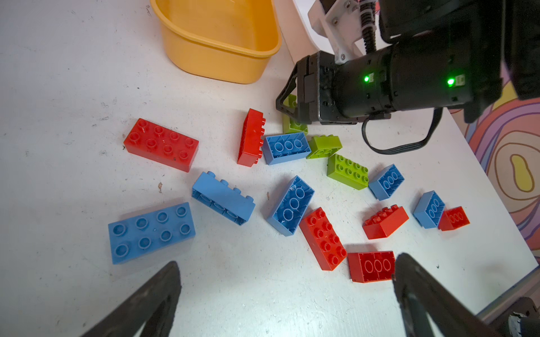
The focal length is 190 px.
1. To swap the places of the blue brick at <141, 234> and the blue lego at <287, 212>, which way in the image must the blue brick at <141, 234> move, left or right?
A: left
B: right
B
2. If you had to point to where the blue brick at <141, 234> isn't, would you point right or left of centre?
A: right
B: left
A
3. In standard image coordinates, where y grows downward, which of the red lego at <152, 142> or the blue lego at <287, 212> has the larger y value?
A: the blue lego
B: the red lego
A
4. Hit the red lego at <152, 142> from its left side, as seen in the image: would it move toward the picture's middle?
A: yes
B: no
A
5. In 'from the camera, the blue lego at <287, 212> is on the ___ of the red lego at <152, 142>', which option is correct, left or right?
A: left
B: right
B
